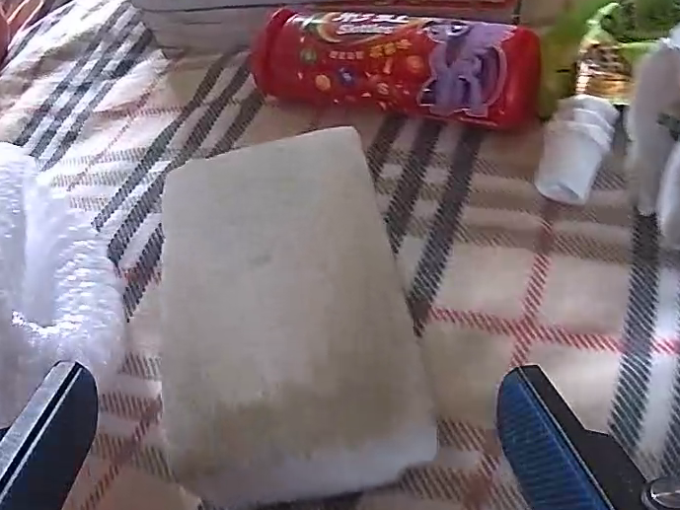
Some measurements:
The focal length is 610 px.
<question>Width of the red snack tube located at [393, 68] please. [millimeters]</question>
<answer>30 millimeters.</answer>
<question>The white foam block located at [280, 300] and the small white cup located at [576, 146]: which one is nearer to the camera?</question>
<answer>The white foam block.</answer>
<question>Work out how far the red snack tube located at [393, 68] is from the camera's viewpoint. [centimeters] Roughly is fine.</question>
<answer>17 centimeters.</answer>
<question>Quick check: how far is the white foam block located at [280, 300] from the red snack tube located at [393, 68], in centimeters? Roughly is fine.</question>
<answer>9 centimeters.</answer>
